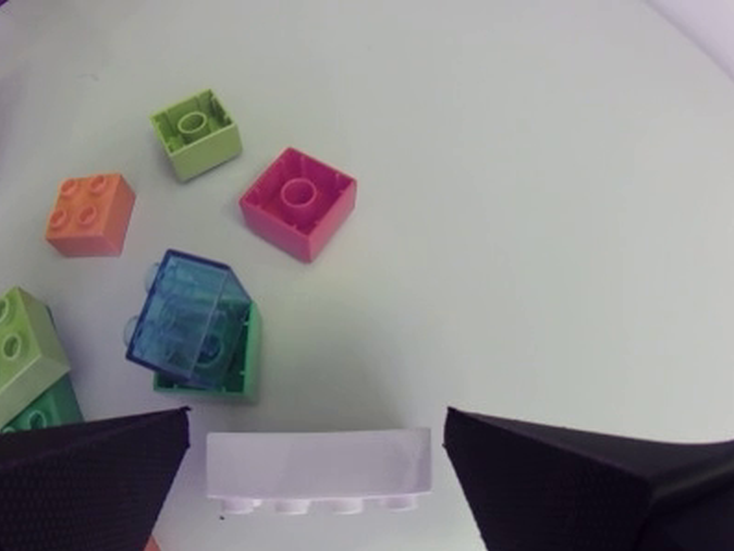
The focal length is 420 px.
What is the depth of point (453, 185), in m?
0.175
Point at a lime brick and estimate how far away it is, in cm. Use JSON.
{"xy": [2, 363], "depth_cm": 10.8}
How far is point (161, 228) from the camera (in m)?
0.170
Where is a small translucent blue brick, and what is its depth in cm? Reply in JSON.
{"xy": [183, 342], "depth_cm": 10.0}
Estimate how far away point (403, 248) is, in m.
0.164
